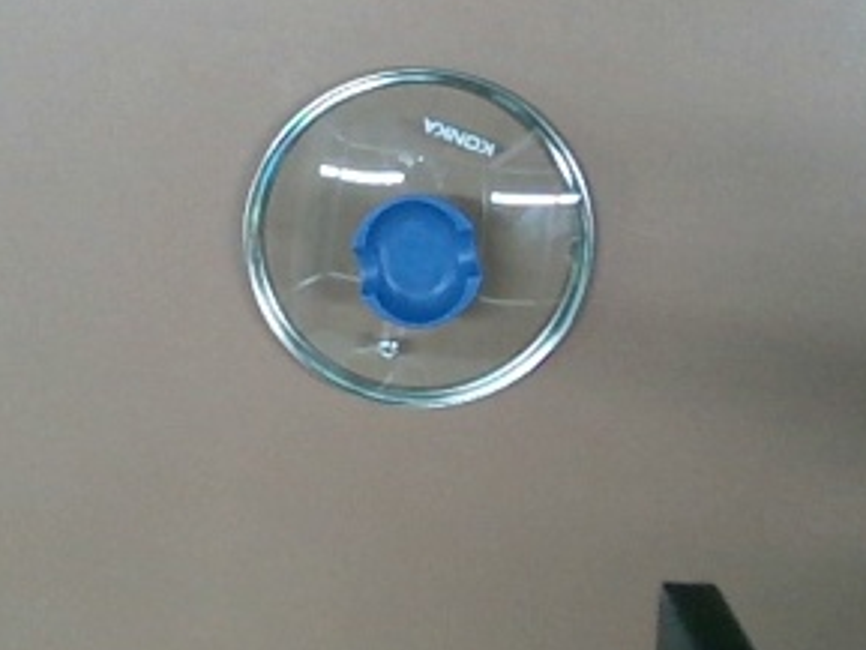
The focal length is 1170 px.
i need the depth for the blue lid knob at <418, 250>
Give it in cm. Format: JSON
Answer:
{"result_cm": 52.9}
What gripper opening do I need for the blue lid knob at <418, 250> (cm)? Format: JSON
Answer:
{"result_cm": 5.5}
